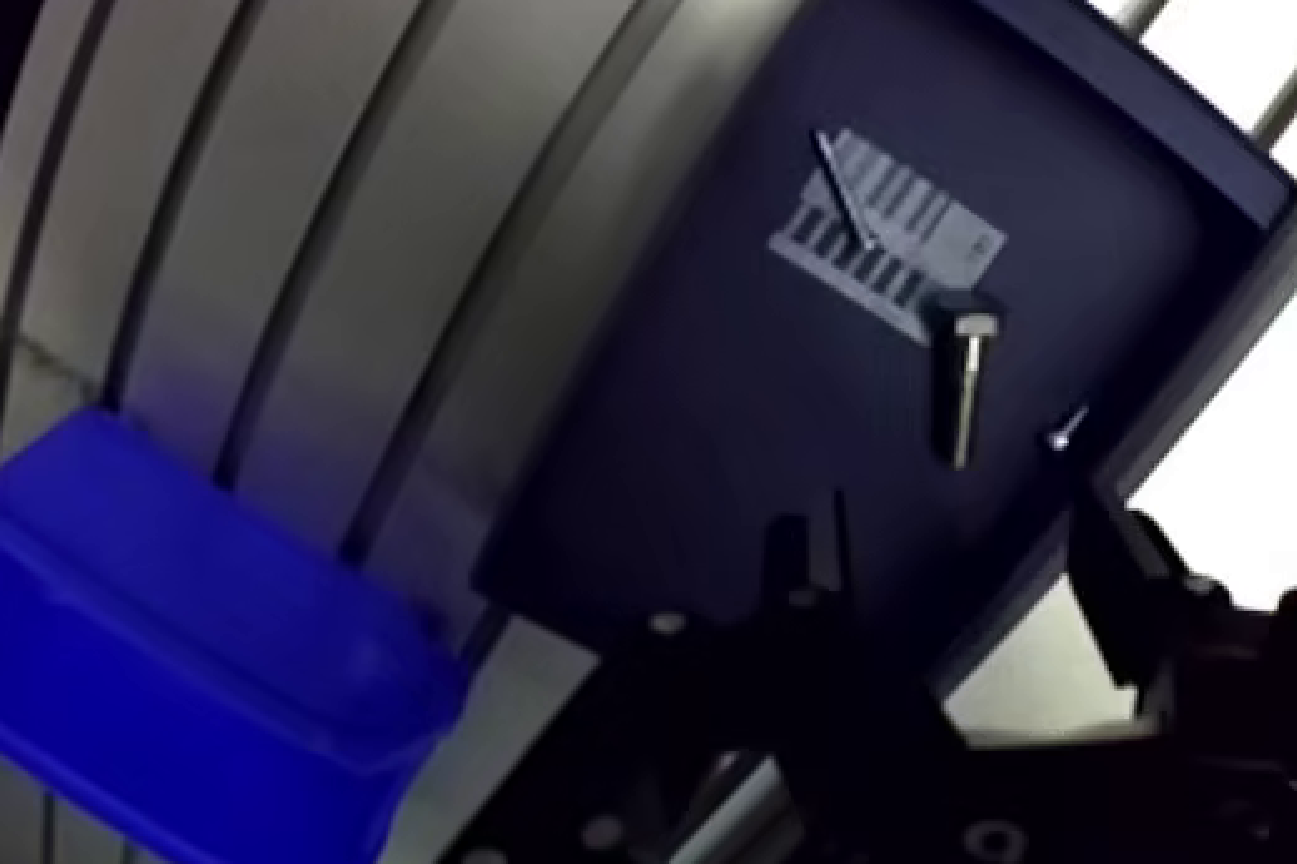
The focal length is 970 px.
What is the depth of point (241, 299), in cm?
24.4
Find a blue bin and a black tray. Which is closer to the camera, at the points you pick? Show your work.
Blue bin: at (224, 687), depth ≈ 21.3 cm
Black tray: at (749, 401), depth ≈ 25.5 cm
Depths: 21.3 < 25.5
Closer: blue bin
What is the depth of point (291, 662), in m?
0.236
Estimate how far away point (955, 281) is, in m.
0.241
